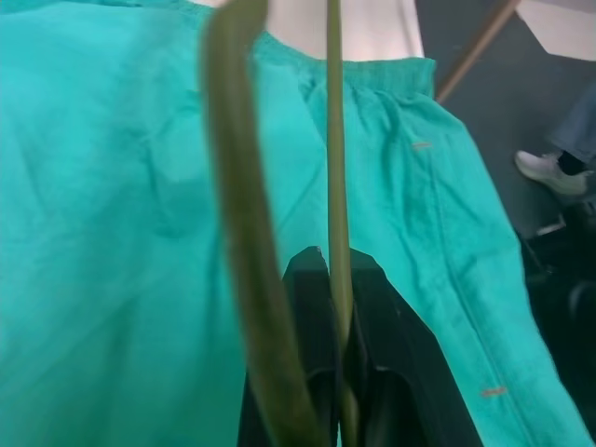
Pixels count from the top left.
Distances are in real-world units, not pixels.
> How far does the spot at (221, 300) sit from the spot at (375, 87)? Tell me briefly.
Around 0.158 m.
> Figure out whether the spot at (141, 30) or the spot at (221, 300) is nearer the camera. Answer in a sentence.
The spot at (221, 300) is in front.
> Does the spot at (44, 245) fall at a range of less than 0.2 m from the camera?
yep
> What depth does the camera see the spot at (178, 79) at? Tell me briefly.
Roughly 0.184 m.
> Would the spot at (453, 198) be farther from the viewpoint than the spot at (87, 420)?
yep
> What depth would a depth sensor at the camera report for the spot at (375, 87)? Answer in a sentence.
Its depth is about 0.224 m.
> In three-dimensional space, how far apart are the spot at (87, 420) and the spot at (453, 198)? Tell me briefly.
~0.187 m
